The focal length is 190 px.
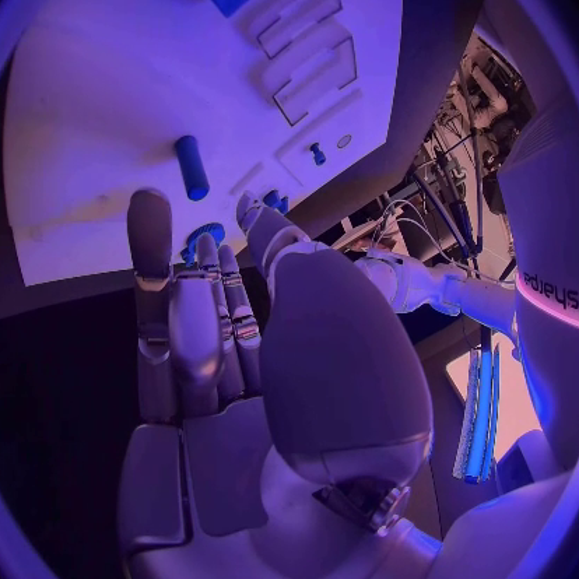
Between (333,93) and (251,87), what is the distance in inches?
3.30

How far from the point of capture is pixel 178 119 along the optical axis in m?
0.096

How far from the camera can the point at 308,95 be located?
0.378ft

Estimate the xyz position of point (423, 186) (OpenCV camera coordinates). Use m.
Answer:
(0.492, -0.296, 0.550)

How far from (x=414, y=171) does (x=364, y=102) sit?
559 mm

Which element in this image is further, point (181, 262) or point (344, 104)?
point (181, 262)

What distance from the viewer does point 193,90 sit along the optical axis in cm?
8.5

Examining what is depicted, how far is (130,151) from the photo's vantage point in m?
0.090

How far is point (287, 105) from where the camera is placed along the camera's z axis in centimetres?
11.5

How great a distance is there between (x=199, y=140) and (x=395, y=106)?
25.7 centimetres

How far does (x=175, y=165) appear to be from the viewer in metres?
0.129

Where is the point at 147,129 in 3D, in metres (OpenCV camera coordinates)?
(-0.095, -0.088, 0.086)

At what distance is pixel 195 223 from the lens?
0.220 meters

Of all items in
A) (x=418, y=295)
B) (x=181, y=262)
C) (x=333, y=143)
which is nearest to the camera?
(x=333, y=143)

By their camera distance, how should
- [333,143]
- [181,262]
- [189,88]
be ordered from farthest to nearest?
[181,262] → [333,143] → [189,88]

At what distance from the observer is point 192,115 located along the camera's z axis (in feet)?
0.328

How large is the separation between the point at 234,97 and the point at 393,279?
1.225ft

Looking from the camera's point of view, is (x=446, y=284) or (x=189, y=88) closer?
(x=189, y=88)

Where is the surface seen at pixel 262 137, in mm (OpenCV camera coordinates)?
(-25, -117, 157)

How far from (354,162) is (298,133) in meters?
0.175

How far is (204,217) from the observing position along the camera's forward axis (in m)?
0.222

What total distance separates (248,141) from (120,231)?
0.151 m

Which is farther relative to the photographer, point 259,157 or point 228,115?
point 259,157
